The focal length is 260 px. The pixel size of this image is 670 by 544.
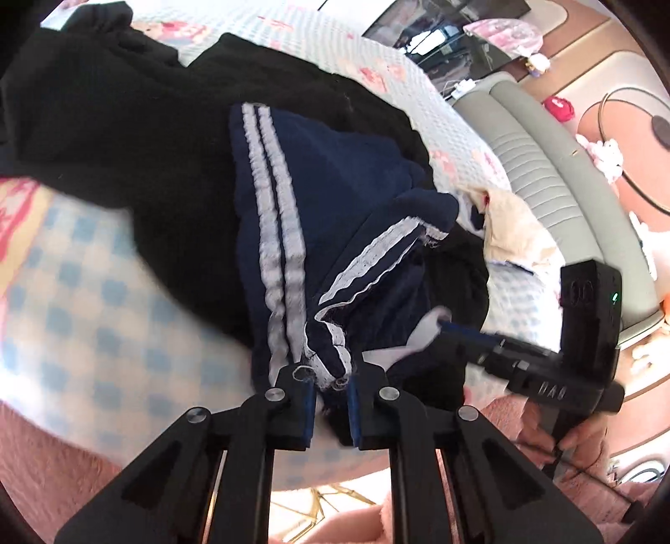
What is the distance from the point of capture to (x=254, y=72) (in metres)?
0.311

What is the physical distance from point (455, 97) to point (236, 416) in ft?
6.302

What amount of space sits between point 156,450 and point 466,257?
41.5 cm

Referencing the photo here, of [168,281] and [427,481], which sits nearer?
[427,481]

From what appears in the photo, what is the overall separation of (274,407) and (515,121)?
165.6 cm

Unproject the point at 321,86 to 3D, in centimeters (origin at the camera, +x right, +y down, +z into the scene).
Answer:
(-1.9, -36.2, 39.3)

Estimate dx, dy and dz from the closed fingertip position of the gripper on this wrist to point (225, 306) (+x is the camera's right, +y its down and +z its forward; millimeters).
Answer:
(-79, -13, 50)

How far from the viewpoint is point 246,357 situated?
0.187 metres

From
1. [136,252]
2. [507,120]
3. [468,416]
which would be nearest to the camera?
[468,416]

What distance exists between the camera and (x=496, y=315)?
0.410 m

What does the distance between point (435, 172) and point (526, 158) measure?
894mm

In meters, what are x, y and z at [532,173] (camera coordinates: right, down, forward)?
(0.955, -0.492, 0.872)

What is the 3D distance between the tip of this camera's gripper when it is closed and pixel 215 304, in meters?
0.100

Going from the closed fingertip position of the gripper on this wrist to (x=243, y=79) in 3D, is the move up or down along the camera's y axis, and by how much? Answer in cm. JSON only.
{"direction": "up", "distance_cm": 33.1}

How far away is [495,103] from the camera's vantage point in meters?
1.066

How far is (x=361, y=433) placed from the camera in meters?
0.063

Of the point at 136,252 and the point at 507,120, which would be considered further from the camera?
the point at 507,120

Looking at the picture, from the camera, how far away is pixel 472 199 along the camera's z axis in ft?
1.794

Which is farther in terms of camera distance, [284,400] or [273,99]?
[273,99]

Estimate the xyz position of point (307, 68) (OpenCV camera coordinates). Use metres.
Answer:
(-0.051, -0.452, 0.421)

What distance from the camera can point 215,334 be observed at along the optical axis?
18.0cm

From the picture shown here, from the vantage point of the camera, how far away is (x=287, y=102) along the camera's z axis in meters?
0.311

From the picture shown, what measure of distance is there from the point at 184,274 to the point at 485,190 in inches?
24.18

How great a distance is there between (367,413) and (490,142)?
1518 mm

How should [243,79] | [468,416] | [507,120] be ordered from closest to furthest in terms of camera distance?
[468,416] → [243,79] → [507,120]

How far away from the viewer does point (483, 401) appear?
35.5 cm

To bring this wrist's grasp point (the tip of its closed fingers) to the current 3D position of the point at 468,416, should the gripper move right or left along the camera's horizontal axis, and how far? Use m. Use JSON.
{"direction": "right", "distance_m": 0.041}
